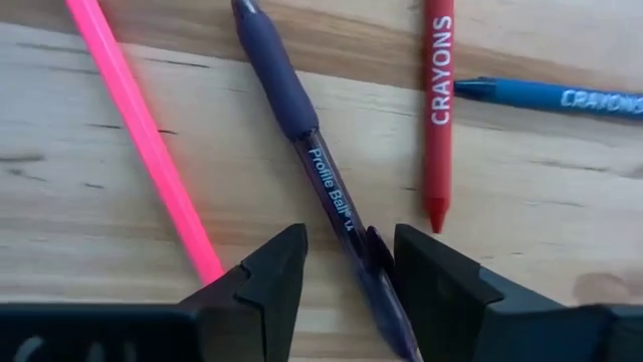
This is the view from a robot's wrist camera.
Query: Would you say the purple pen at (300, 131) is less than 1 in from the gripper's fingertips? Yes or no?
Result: No
